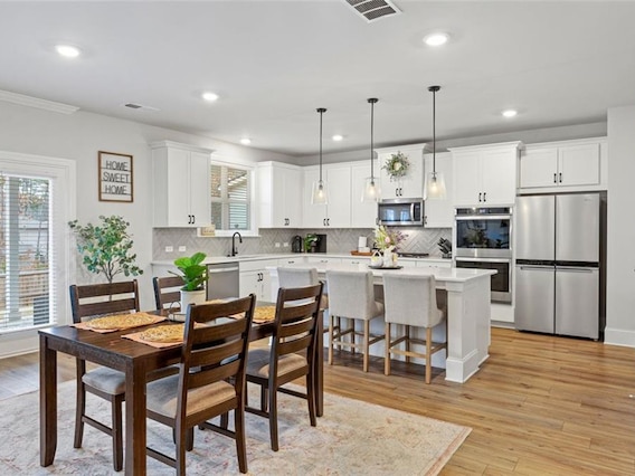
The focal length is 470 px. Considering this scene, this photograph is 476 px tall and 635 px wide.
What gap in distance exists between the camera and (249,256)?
22.3 feet

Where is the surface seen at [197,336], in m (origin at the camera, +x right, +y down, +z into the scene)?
(-0.54, 0.45, 2.09)

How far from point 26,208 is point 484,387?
4.64 metres

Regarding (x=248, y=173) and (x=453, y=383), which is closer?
(x=453, y=383)

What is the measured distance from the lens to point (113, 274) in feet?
17.3

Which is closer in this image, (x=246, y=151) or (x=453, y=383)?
(x=453, y=383)

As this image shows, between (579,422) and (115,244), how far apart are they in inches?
181

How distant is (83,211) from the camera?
5094 mm

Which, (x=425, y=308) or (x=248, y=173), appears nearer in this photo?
(x=425, y=308)

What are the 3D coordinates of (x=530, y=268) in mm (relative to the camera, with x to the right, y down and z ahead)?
(2621, 379, 5826)

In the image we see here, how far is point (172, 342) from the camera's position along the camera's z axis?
219 centimetres

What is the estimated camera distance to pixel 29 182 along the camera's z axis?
4.67m

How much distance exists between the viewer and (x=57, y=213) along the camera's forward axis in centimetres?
486

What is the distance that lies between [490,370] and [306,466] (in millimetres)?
2402

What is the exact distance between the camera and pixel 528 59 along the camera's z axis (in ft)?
12.1

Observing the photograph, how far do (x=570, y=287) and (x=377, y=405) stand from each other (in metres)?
3.42

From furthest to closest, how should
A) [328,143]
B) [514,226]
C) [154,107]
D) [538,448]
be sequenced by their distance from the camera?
[328,143] → [514,226] → [154,107] → [538,448]

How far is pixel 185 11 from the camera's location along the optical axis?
9.33 feet

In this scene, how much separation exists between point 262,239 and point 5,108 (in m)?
4.09

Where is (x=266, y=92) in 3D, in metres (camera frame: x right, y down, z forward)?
(-0.50, -1.41, 4.50)

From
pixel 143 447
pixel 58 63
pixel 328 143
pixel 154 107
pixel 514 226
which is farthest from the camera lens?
pixel 328 143

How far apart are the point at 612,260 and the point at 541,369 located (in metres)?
1.76

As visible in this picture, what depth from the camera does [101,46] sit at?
3.33 meters
